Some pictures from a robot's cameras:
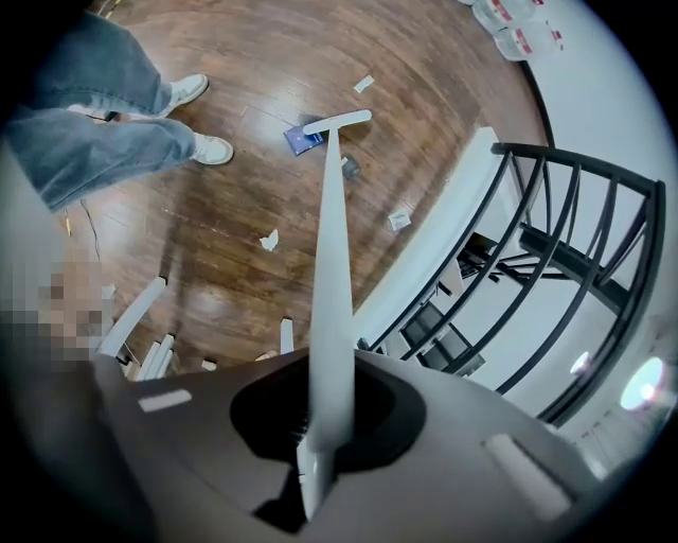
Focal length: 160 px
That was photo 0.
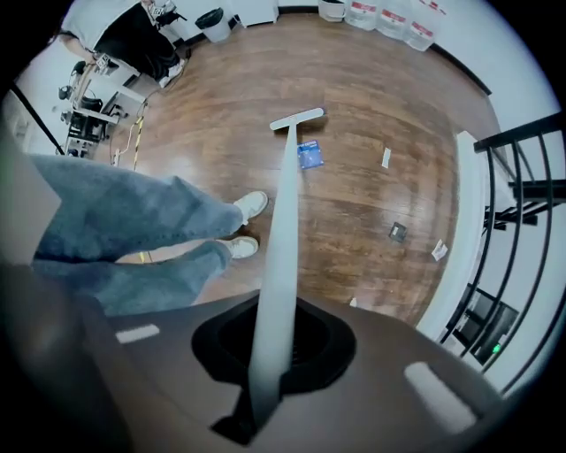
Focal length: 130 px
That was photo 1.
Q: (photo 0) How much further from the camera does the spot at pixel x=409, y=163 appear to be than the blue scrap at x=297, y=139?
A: The gap is 5.1 inches.
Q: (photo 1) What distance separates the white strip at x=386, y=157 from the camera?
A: Looks like 19.5 inches.
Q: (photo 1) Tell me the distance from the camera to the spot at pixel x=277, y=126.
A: 20.5 inches.
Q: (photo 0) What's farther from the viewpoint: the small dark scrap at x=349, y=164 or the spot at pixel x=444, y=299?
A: I'd go with the spot at pixel x=444, y=299.
